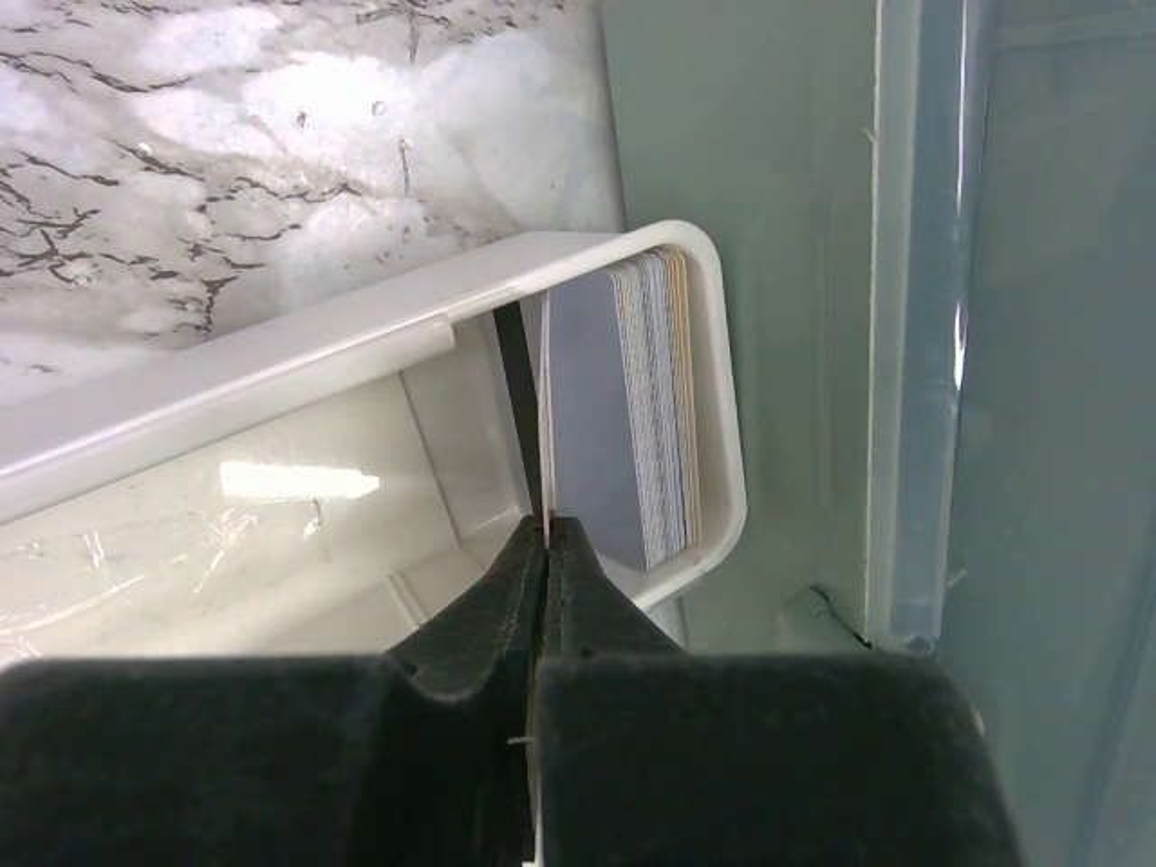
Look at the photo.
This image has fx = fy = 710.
(1) Could you tell me the width of the credit cards? [centimeters] A rough figure will do. Say it as you would aloud.
Solution: four centimetres
(2) Ranking the credit cards and the grey-green plastic box by distance from the camera, which comes out farther?
Solution: the credit cards
(3) For this image, determine the depth of the white tray. [centimeters] A rough figure will do. Say it as you would aloud.
Solution: twelve centimetres
